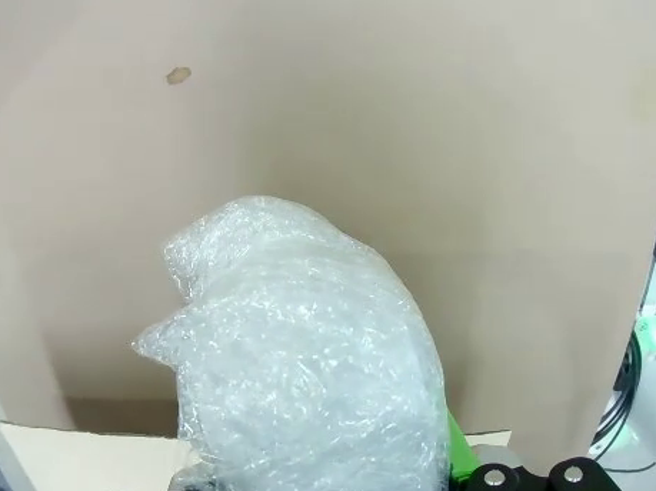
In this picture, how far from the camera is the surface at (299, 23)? ~298mm
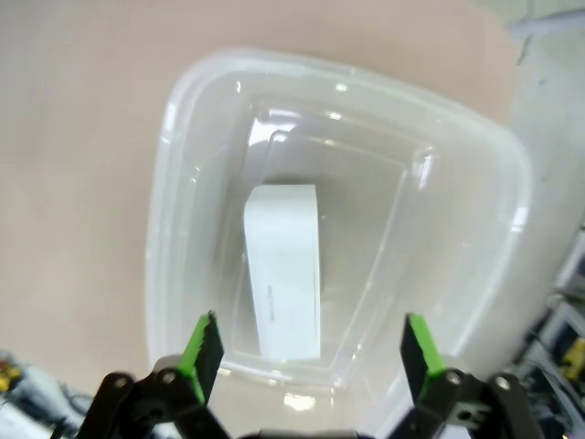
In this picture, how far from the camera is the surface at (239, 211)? ~278mm
